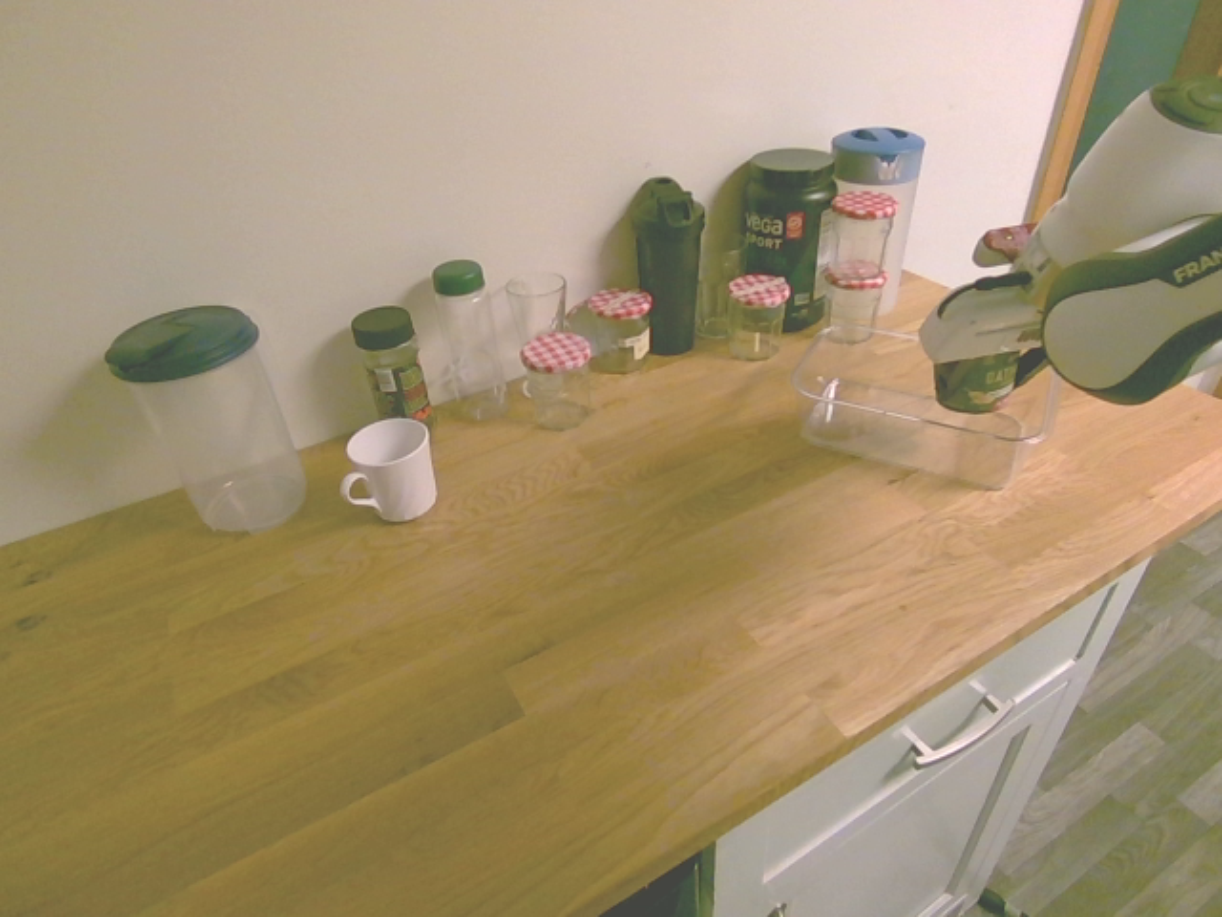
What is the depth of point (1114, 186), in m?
0.504
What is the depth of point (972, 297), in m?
0.613
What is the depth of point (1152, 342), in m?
0.438
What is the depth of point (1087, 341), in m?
0.467
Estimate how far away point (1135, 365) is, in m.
0.452
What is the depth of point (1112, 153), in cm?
49.9
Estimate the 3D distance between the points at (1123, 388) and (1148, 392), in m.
0.013
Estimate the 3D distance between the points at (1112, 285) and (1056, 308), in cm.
3.9
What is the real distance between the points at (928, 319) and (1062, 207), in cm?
13.3
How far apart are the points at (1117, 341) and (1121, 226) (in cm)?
11.9
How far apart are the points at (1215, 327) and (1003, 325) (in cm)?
23.4
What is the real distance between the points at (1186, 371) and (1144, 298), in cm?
5.5
